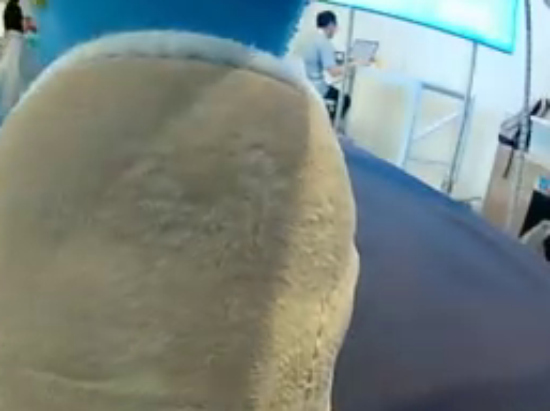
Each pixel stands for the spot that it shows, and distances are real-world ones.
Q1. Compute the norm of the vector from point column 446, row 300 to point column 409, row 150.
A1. Approx. 3.44m

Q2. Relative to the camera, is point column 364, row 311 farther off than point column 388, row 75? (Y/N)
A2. N

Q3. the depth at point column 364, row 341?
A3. Approx. 0.22m

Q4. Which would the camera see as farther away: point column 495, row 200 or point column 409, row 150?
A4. Point column 409, row 150

